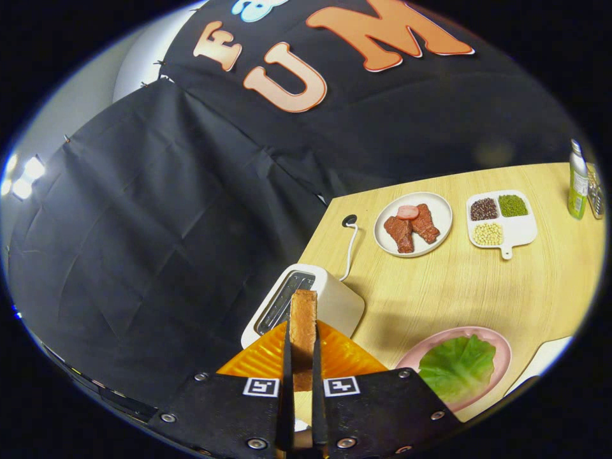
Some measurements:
Question: Find the depth of point 244,279. (Unit: centimeters) Digits only.
Answer: 92.4

Question: Locate the white toaster with one point. Write 'null' for anything that's not in the picture.
Answer: 335,299

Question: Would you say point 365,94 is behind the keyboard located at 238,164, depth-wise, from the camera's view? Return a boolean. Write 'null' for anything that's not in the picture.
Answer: null

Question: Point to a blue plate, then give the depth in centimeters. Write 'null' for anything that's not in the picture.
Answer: null

Question: quick q: the toasted bread slice located at 303,322 under 20 centimetres from the cam? Return a boolean. Write 'null' for anything that's not in the picture.
Answer: true

Question: Do you have the white plate in sight? Return a boolean.
Answer: true

